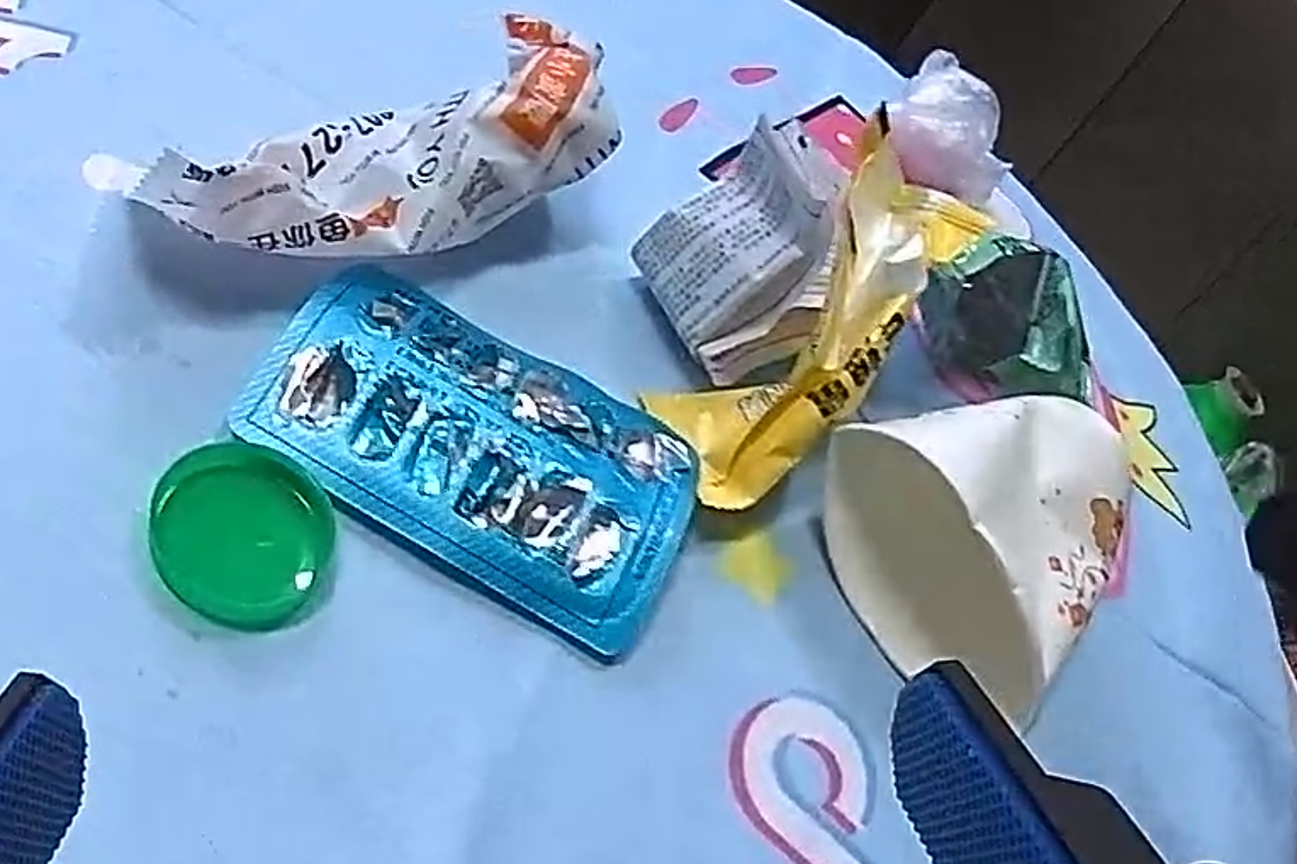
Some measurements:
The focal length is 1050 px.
Depth estimate for the blue blister pack, please.
Answer:
21.9 centimetres from the camera.
Can I get the width of the green lid?
Answer:
3.9 centimetres
What's the 3D distance the white printed wrapper @ (x=382, y=173) to the green foil wrapper @ (x=1010, y=318)?
Answer:
~18.6 centimetres
If you stretched a string from the green lid @ (x=241, y=533) straight to the yellow wrapper @ (x=841, y=352), how long would it be?
Answer:
Somewhere around 14.4 centimetres.
What is the distance between the blue blister pack @ (x=467, y=482) and the crushed paper cup @ (x=985, y=547), measured point to point?
Answer:
Roughly 11.9 centimetres in a straight line.
Estimate the physical length of the blue blister pack from the picture.
Answer:
I'd say 9.9 centimetres.
